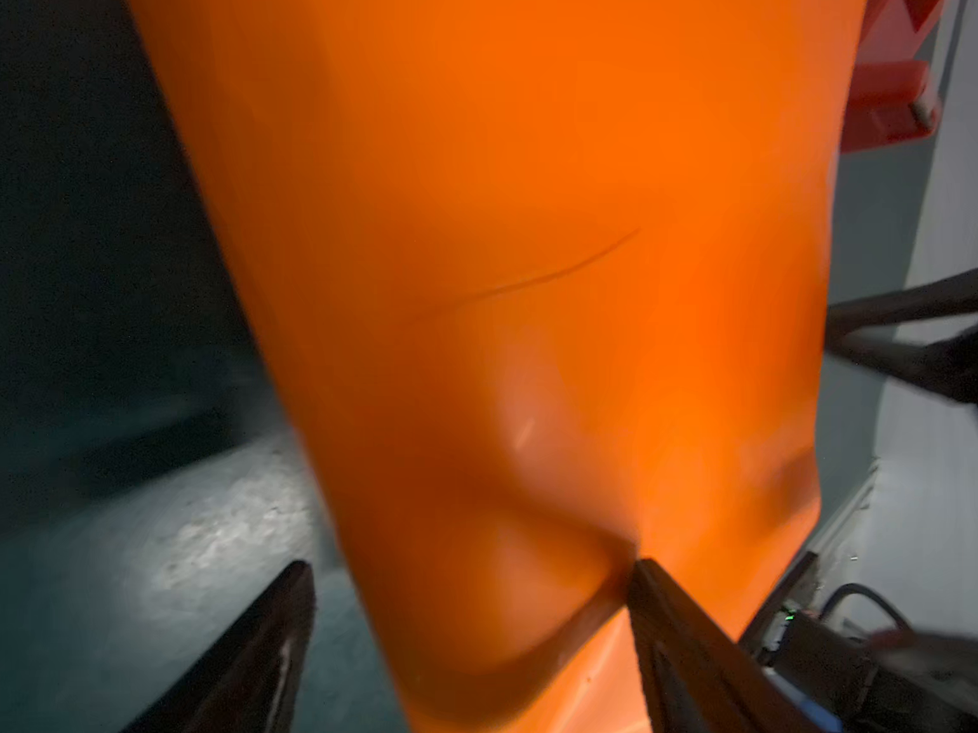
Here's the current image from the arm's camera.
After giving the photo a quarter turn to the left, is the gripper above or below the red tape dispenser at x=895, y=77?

below

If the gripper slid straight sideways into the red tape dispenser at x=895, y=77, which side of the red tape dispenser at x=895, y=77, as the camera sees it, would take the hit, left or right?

left

